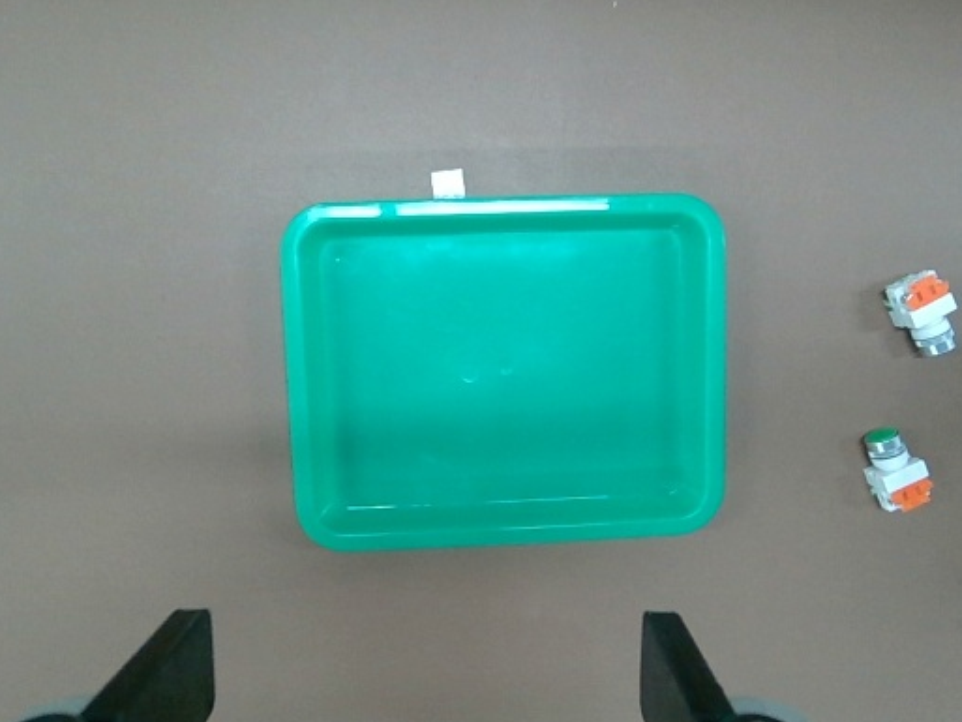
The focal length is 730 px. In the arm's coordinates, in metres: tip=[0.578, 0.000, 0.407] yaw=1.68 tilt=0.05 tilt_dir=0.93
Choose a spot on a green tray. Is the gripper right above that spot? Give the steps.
Green tray: pixel (503, 362)
Where the gripper would land: (441, 367)
Error right in the picture ≈ 0.049 m
Error up in the picture ≈ 0.003 m
Picture right, in the arm's axes = (cos(yaw), sin(yaw)) = (cos(1.68), sin(1.68)) = (-0.109, 0.994)
Picture up, in the arm's axes = (-sin(yaw), cos(yaw)) = (-0.994, -0.109)
Move = error right · picture right + error up · picture up = 0.049 · (-0.109, 0.994) + 0.003 · (-0.994, -0.109) = (-0.008, 0.048) m
Goal = tip + move = (0.578, 0.000) + (-0.008, 0.048) = (0.570, 0.048) m
Distance to move = √((-0.008)² + 0.048²) = 0.049 m
Lined up (within 0.02 m)? 0.049 ≥ 0.02, so no
